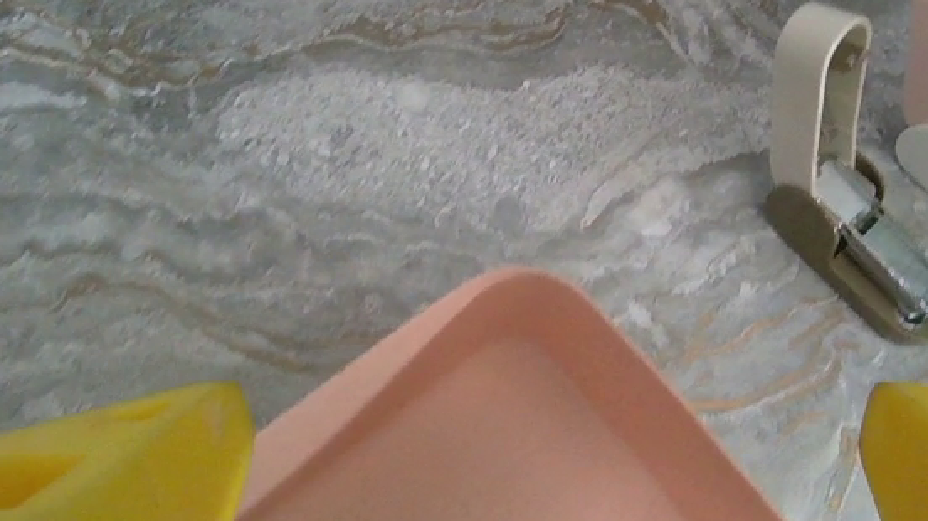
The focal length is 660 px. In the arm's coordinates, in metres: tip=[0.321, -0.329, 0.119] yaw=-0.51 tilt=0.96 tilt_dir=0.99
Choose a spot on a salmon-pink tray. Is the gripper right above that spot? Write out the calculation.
Salmon-pink tray: at (506, 442)
Going straight down, the gripper lands at: (521, 476)
Offset right in the picture ≈ -0.005 m
Offset up in the picture ≈ 0.009 m
Picture right, in the arm's axes = (cos(yaw), sin(yaw)) = (cos(-0.51), sin(-0.51)) = (0.873, -0.488)
Picture up, in the arm's axes = (-sin(yaw), cos(yaw)) = (0.488, 0.873)
Move = offset right * picture right + offset up * picture up = -0.005 * (0.873, -0.488) + 0.009 * (0.488, 0.873) = (0.000, 0.010) m
New position = tip + move = (0.321, -0.329) + (0.000, 0.010) = (0.321, -0.319) m
Length of the move = sqrt(0.000^2 + 0.010^2) = 0.010 m
Lined up (within 0.02 m)? 0.010 < 0.02, so yes
